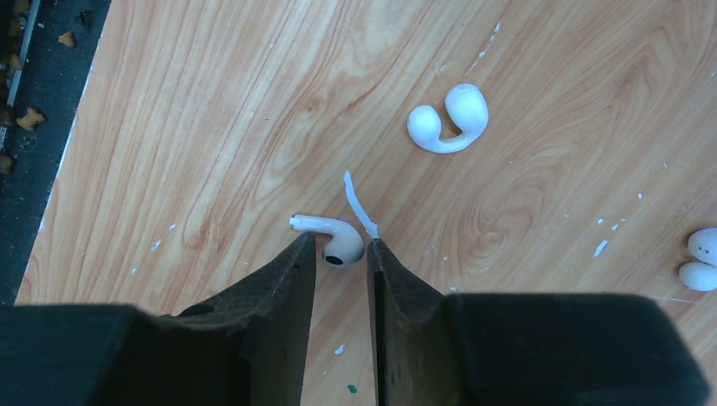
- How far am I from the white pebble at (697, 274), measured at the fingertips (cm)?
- 15.4cm.
